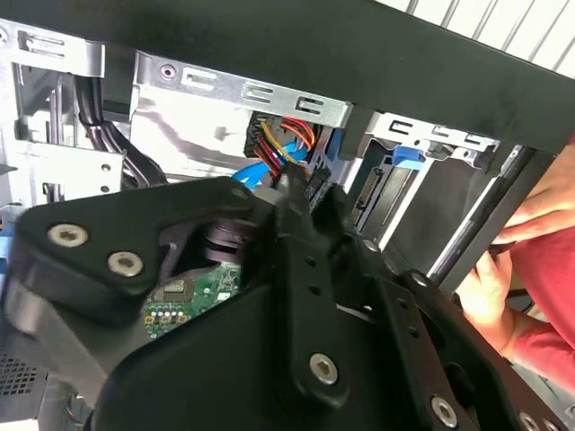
Which would the camera see as farther away: the spot at pixel (255,56) or the spot at pixel (187,216)?
the spot at pixel (255,56)
Which would the camera see as farther away: the spot at pixel (492,32) or the spot at pixel (298,280)?
the spot at pixel (492,32)
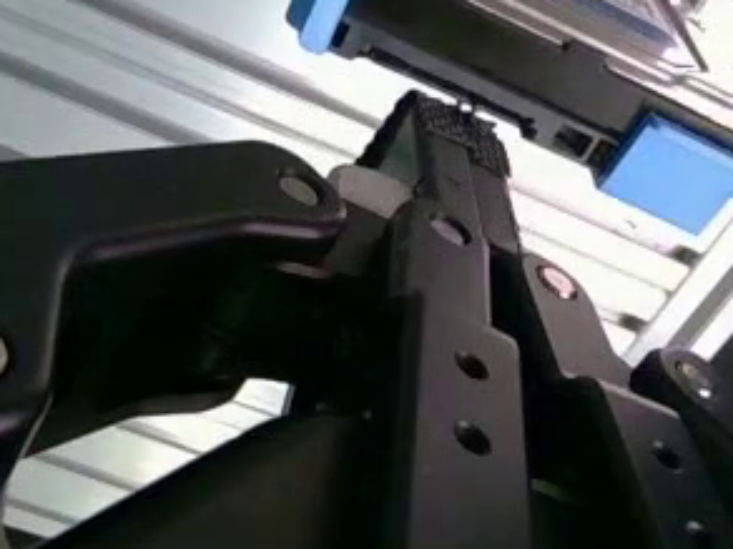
Which would the camera see as farther away: the spot at pixel (626,259) or the spot at pixel (651,537)?
the spot at pixel (626,259)
Which would the camera see as farther away: the spot at pixel (611,480) or the spot at pixel (626,36)?
the spot at pixel (626,36)
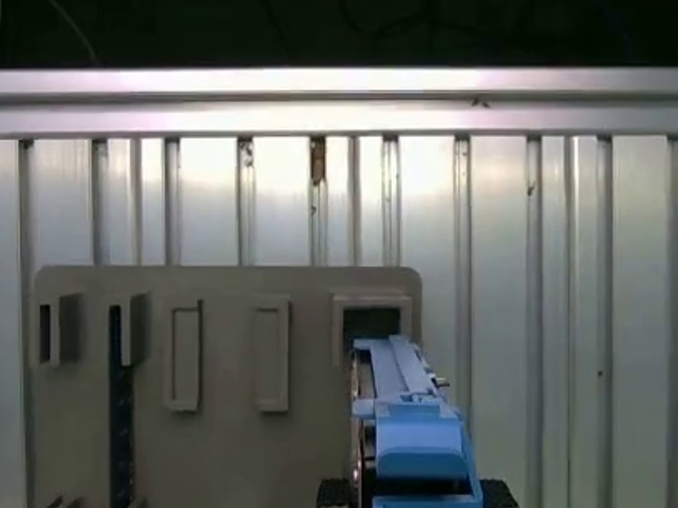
Which would the camera see as farther away: the spot at pixel (628,280) or the spot at pixel (340,492)?
the spot at pixel (628,280)
